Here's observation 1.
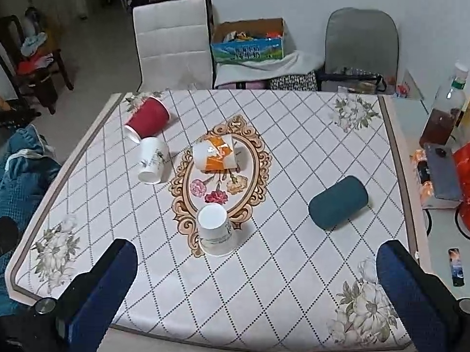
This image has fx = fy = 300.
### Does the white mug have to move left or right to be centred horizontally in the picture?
right

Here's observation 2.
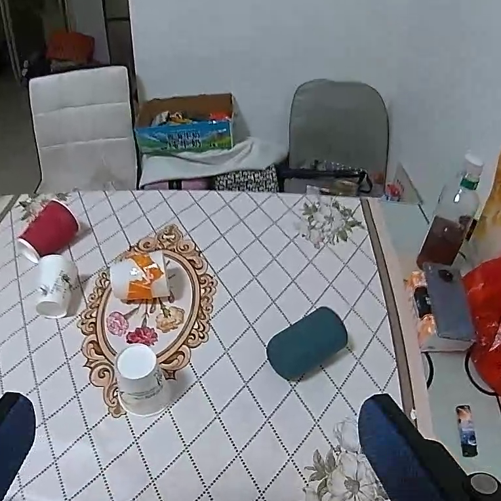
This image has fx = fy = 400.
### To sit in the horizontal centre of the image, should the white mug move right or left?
right

